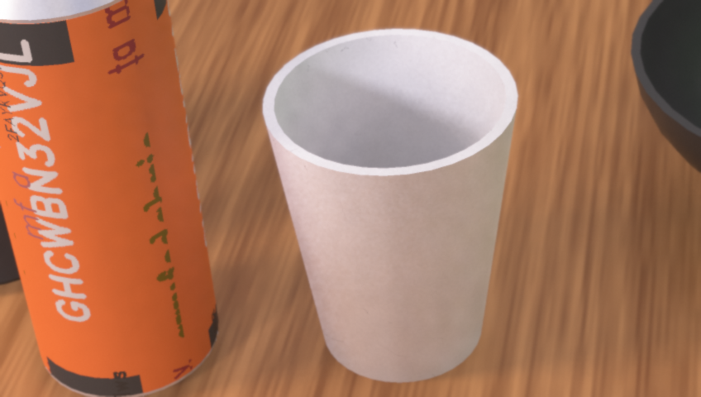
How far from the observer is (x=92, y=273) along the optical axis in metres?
0.405

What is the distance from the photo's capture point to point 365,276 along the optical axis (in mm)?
408

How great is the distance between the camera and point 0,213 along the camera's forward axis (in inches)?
18.09

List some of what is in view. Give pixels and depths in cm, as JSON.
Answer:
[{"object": "cup", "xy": [400, 223], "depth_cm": 39.1}]

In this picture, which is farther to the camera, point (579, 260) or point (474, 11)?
point (474, 11)

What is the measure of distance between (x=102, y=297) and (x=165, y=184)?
3.7 cm

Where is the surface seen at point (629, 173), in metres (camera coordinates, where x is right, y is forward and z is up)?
(0.092, 0.507, 0.008)

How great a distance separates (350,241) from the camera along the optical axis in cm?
39.9

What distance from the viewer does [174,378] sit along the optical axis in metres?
0.437

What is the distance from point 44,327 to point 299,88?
3.85 inches

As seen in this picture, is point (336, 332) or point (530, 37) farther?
point (530, 37)

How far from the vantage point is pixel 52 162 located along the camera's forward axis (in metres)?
0.382

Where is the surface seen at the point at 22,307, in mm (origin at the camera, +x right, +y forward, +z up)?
(-101, 474, -34)

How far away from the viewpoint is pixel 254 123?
543 mm

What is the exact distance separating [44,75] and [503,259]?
17.2cm

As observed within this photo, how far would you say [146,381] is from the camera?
1.417 feet

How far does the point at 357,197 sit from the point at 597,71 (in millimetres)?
195

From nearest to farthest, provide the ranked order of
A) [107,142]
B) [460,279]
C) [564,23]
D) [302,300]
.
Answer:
[107,142] < [460,279] < [302,300] < [564,23]
